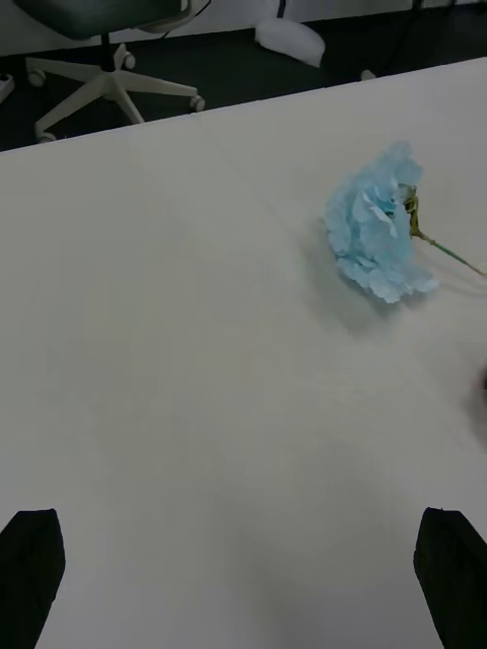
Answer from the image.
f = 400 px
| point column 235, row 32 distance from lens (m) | 2.09 |
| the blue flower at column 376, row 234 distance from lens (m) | 0.36 |
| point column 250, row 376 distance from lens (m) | 0.34 |
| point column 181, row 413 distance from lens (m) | 0.31 |
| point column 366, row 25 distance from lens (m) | 2.45 |
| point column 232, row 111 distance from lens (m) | 0.52 |
